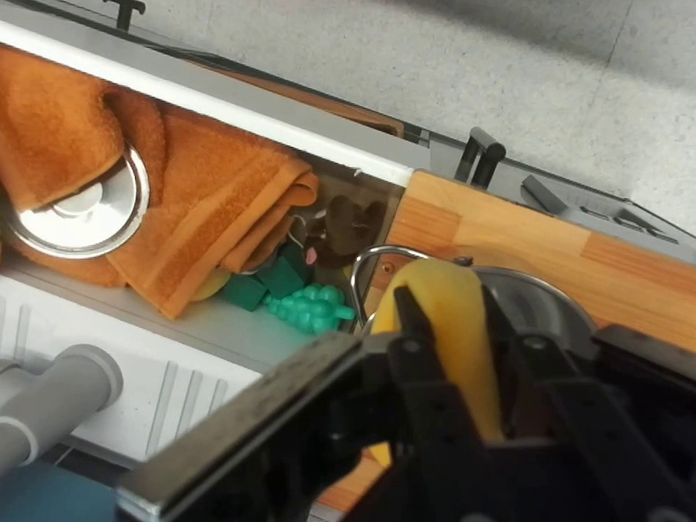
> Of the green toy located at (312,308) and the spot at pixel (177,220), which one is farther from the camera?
the green toy located at (312,308)
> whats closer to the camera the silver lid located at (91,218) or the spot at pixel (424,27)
the silver lid located at (91,218)
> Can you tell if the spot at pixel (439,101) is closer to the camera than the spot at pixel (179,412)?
nope
